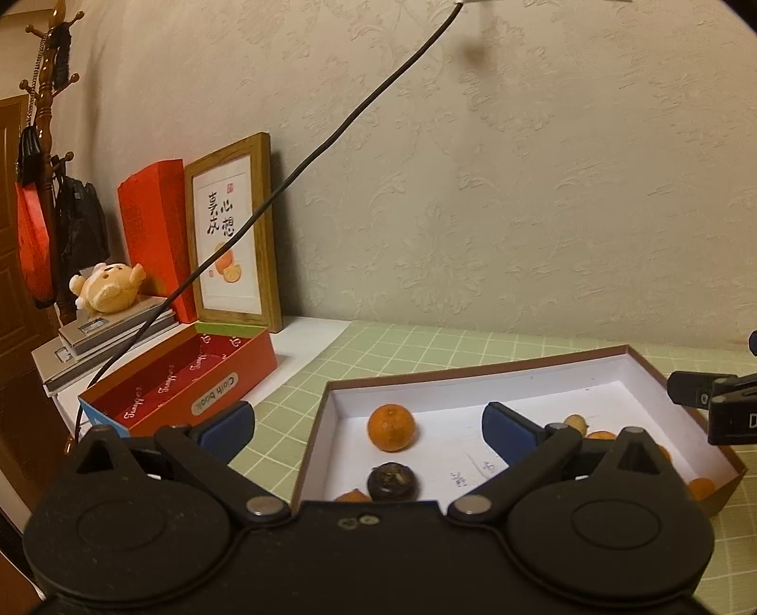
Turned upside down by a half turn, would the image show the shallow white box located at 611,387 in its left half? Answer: yes
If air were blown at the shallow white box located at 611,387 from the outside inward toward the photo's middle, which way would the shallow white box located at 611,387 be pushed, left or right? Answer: left
